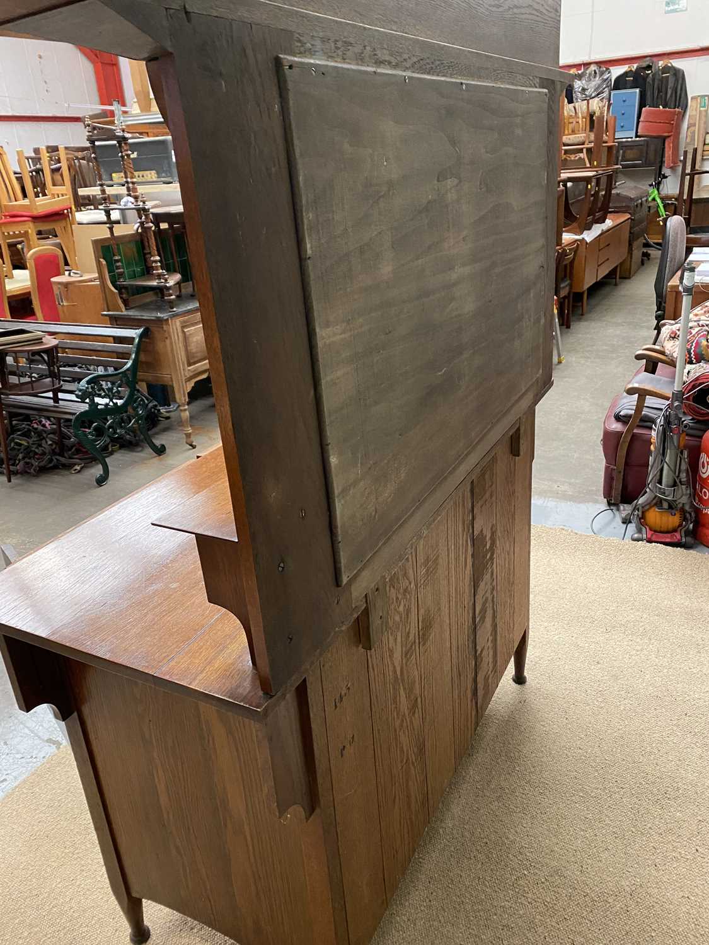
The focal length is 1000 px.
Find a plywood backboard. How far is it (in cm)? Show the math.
Location: (412, 274)
Endpoints: (344, 580), (423, 77)
Span in pixels = sqrt((423 - 344)^2 + (580 - 77)^2) = 509 px
Actual span ≈ 72.8 cm
Depth = focal length * actual span / span in pixels = 1000 * 72.8 / 509 = 143.0 cm
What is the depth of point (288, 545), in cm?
129.5
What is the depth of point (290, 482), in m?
1.29
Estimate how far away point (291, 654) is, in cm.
132.4
